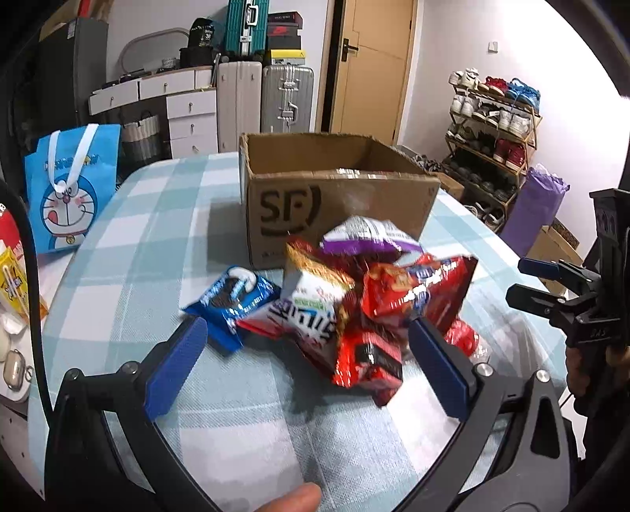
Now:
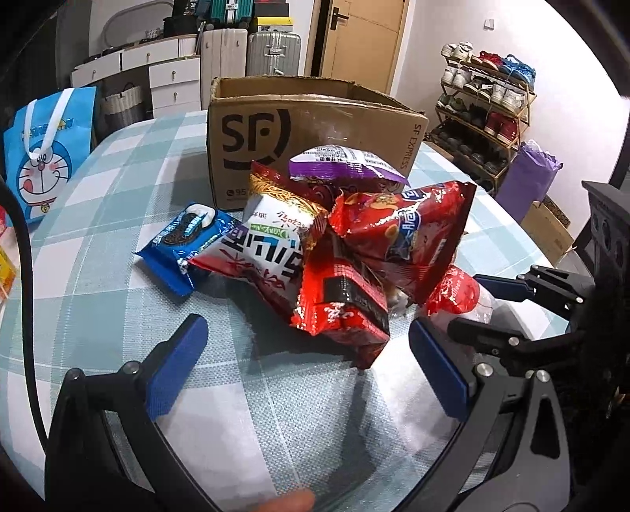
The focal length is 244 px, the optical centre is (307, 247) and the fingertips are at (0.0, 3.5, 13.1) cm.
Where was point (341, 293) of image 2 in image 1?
[368, 356]
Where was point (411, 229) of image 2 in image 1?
[422, 305]
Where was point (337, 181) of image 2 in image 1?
[362, 254]
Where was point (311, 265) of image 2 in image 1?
[345, 335]
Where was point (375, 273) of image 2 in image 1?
[389, 333]
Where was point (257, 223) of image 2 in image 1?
[300, 298]
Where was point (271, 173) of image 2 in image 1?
[305, 245]
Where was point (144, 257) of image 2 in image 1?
[192, 314]
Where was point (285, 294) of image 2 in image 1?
[322, 352]
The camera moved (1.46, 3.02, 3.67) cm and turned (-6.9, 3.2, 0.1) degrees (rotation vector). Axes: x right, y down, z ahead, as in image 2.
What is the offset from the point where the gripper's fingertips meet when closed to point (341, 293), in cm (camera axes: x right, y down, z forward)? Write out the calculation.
In image 1: (368, 356)
Lens distortion: too large to triangulate
Estimated depth ≈ 11.5 cm
Right of the camera = (x − centre x) × depth ÷ focal length = (341 − 307) × 11.5 ÷ 244 = 1.6 cm
Down from the camera = (y − centre y) × depth ÷ focal length = (293 − 247) × 11.5 ÷ 244 = 2.2 cm
From the fingertips = (right, down, depth) − fingertips = (1.6, 2.2, 11.5) − (0.0, 3.5, 13.1) = (1.6, -1.3, -1.6) cm
Between the fingers? maybe
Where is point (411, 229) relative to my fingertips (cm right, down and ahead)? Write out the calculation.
In image 1: (422, 305)
Lens distortion: too large to triangulate
Estimated depth ≈ 11.9 cm
Right of the camera ≈ 5.5 cm
Down from the camera ≈ -1.0 cm
From the fingertips = (right, down, depth) − fingertips = (5.5, -1.0, 11.9) − (0.0, 3.5, 13.1) = (5.5, -4.5, -1.2) cm
Between the fingers? no
